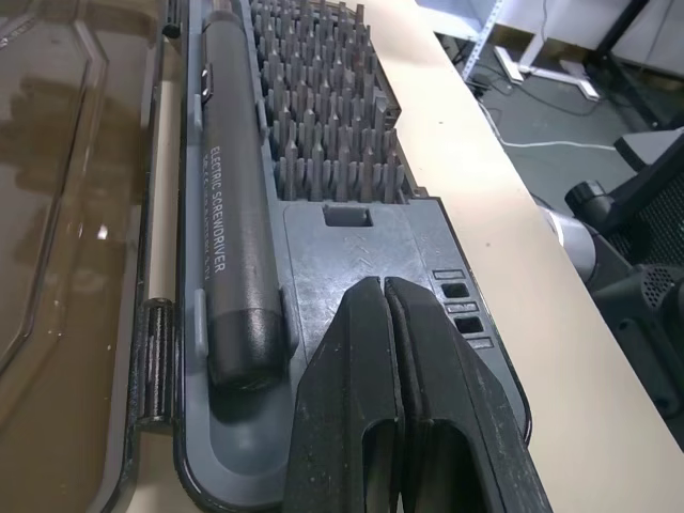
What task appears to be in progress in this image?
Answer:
Handling a screwdriver set with a gripper
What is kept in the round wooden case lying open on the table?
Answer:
The case is not round and wooden; it is a rectangular plastic case with rounded corners, holding a tool and many small bits.
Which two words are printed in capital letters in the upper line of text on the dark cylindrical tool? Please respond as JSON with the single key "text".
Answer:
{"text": "ELECTRIC SCREWDRIVER"}
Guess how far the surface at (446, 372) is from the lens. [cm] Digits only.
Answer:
6.4
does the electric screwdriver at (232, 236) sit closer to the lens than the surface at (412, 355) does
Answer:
No
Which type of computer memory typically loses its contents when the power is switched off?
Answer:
Random-access memory (RAM)
